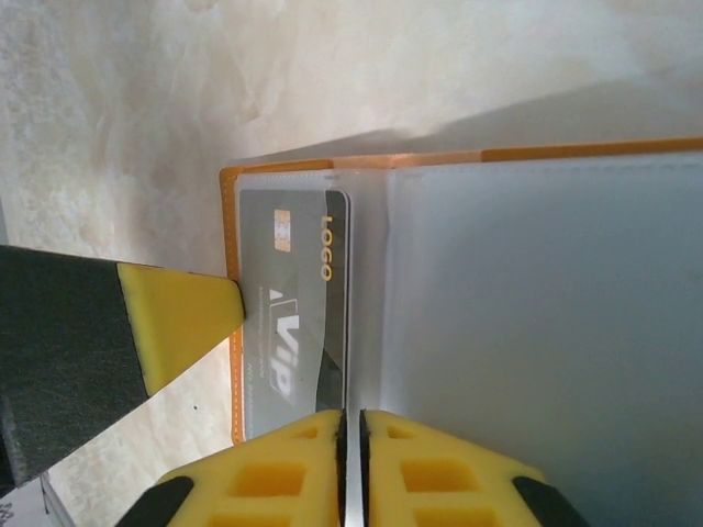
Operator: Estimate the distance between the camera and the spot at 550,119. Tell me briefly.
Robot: It's about 8 cm away.
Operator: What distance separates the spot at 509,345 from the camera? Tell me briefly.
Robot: Roughly 7 cm from the viewpoint.
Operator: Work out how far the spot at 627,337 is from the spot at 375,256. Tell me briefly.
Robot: Looks like 5 cm.
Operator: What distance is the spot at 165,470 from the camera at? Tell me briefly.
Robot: The camera is 24 cm from the spot at 165,470.
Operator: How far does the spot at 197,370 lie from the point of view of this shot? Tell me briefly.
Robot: The camera is 19 cm from the spot at 197,370.
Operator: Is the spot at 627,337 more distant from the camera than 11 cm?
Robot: nope
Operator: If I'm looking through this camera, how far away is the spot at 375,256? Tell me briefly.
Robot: Looks like 10 cm.
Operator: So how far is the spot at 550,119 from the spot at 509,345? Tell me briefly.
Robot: Roughly 4 cm.
